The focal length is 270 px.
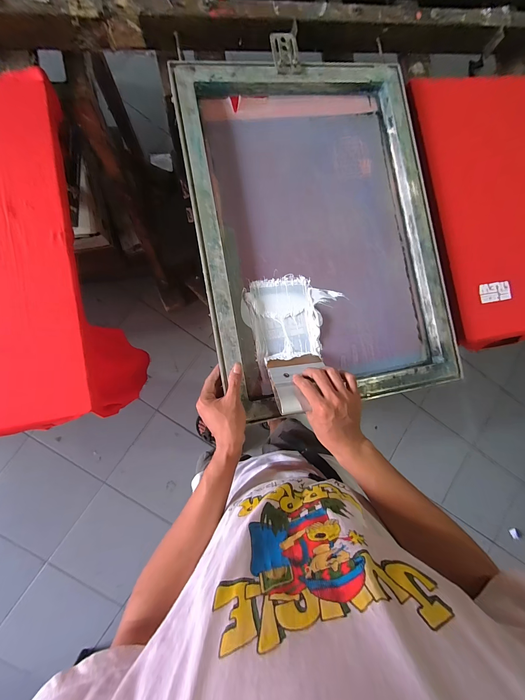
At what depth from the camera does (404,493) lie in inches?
15.37

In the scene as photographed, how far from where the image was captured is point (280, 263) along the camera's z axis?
0.537 metres

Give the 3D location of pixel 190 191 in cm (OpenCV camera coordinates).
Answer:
(-13.0, -28.7, 49.2)

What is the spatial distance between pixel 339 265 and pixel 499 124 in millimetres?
741

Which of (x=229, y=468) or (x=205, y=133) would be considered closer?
(x=229, y=468)

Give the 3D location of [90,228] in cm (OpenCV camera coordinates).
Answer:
(-61.9, -43.7, 98.1)

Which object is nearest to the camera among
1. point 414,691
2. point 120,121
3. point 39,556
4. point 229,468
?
point 414,691

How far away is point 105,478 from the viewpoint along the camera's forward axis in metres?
1.297

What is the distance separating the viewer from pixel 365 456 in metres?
0.409

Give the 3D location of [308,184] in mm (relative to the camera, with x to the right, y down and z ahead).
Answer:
(94, -336, 555)

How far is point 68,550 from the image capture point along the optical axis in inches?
48.28

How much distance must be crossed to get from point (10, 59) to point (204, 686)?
920 mm

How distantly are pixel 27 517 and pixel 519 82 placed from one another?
94.05 inches

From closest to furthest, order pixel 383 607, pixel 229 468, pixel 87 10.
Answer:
pixel 383 607 < pixel 229 468 < pixel 87 10

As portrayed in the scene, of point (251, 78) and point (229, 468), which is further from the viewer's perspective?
point (251, 78)

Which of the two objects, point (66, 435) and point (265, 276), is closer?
point (265, 276)

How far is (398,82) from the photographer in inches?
22.40

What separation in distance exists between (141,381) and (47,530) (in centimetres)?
121.7

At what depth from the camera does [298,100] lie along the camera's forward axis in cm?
55.2

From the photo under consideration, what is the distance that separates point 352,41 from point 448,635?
37.52 inches

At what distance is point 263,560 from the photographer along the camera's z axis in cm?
26.3

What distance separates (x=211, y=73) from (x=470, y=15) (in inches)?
23.09

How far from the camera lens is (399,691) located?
0.491 feet
